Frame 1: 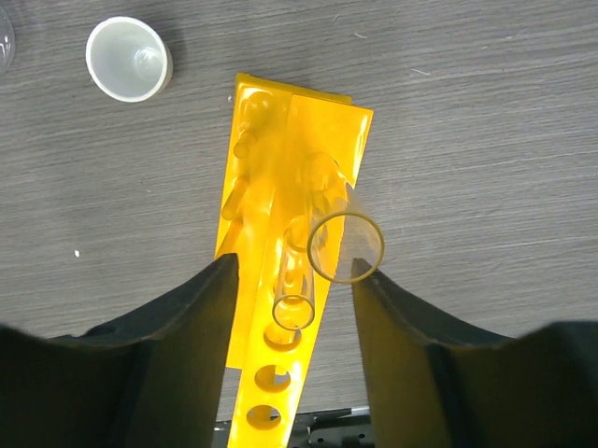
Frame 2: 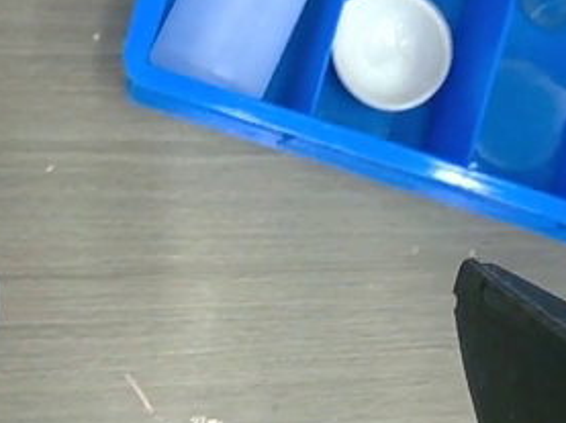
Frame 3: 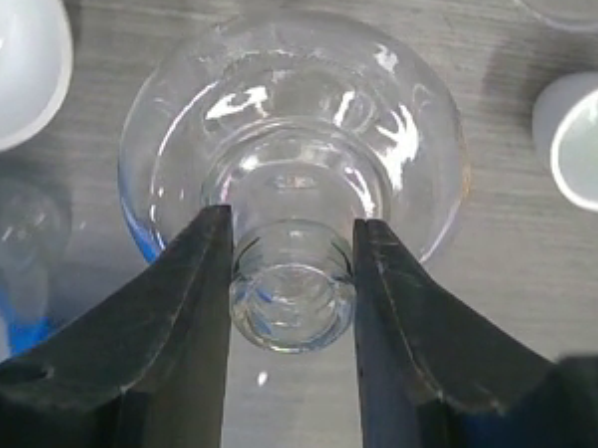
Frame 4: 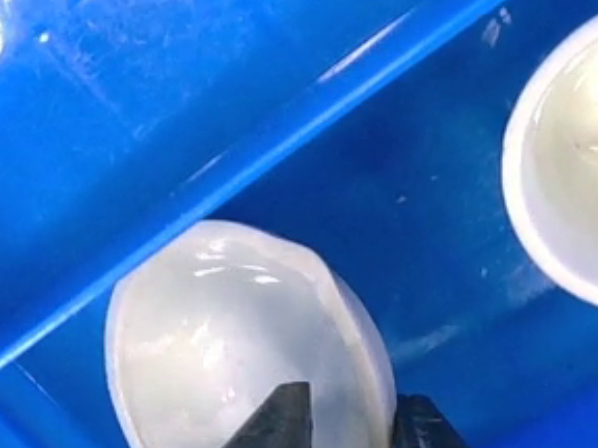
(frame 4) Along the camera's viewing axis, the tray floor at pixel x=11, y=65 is 15.8 centimetres out.
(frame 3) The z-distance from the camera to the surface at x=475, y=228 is 30.2 centimetres.
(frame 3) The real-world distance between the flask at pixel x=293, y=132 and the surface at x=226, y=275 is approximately 3.5 centimetres.
